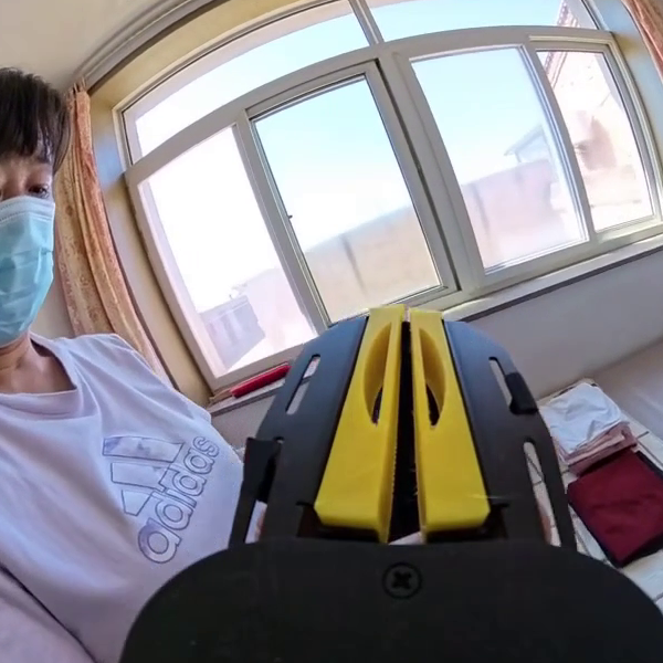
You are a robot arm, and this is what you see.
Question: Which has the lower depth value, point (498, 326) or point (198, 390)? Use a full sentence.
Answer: Looking at point (498, 326) and point (198, 390), what sits nearer the lens is point (498, 326).

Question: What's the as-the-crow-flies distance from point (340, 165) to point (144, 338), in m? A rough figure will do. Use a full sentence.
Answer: The 3D distance between point (340, 165) and point (144, 338) comes to 1.3 metres.

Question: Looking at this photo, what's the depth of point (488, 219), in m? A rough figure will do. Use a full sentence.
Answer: Point (488, 219) has a depth from the camera of 1.4 metres.

